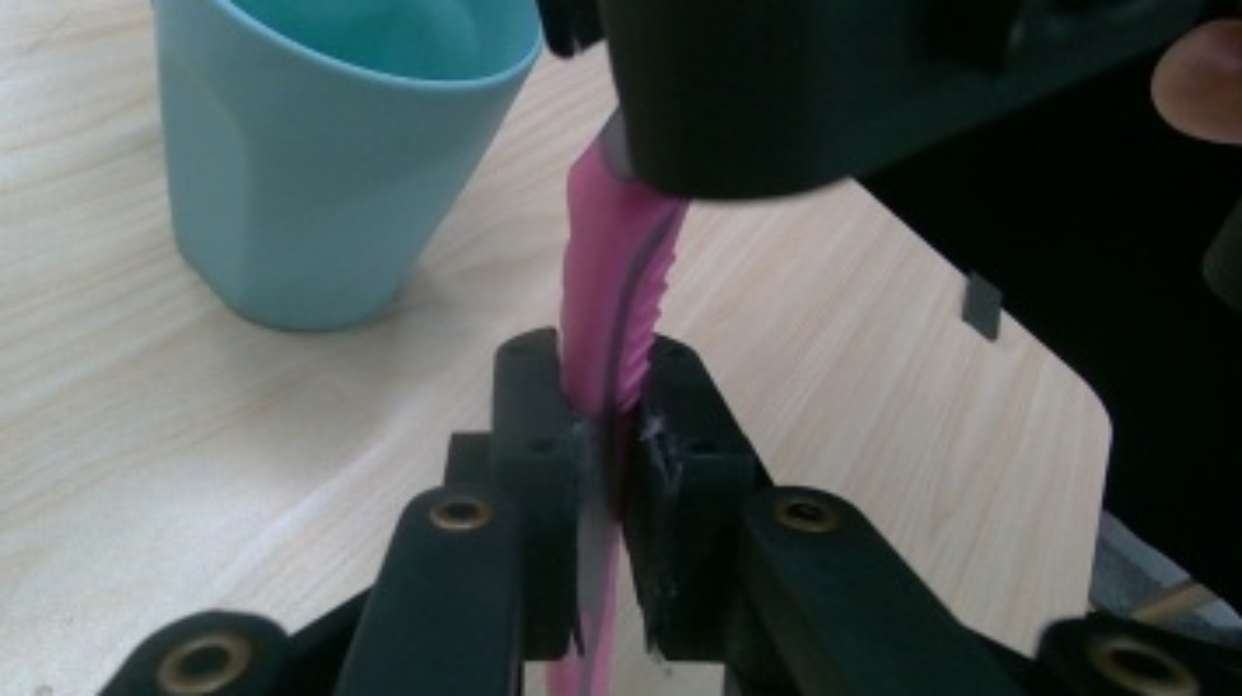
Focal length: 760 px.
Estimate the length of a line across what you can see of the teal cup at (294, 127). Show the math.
Actual size ~ 8.0 cm
Endpoints: (162, 127), (498, 127)
Apparent size = 498 - 162 = 336 px
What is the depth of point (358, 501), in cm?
20.4
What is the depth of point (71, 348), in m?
0.196
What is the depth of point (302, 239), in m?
0.186
